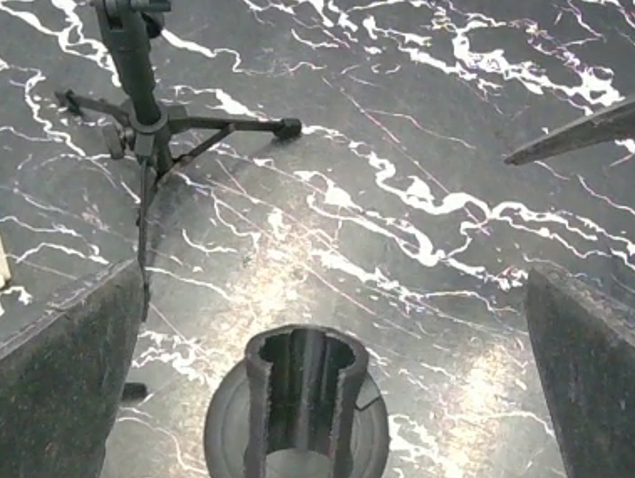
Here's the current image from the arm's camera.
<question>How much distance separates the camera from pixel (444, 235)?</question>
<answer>About 47.7 centimeters</answer>
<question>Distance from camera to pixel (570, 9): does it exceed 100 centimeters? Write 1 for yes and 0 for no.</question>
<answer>0</answer>
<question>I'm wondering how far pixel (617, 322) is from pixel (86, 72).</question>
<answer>About 47.5 centimeters</answer>
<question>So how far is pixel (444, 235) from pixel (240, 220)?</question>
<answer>About 14.8 centimeters</answer>
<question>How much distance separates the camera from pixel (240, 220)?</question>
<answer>About 46.9 centimeters</answer>
